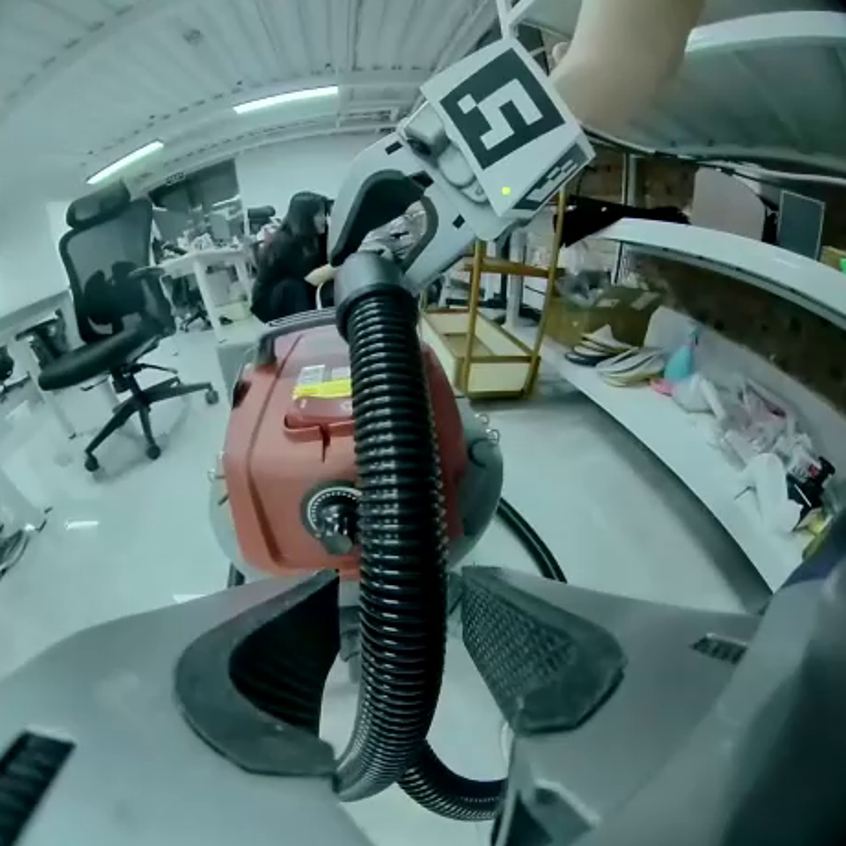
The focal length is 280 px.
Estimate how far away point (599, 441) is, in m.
0.745
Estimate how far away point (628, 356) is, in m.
0.631
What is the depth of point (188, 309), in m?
2.935
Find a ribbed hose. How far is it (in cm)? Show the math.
Pixel: (400, 507)
Opposite edges: (362, 545), (444, 547)
Apparent size = √((444 - 362)² + (547 - 545)²) = 82 px
Actual size ≈ 3.1 cm
Distance = focal length · actual size / apparent size = 280 · 3.1 / 82 = 10.6 cm
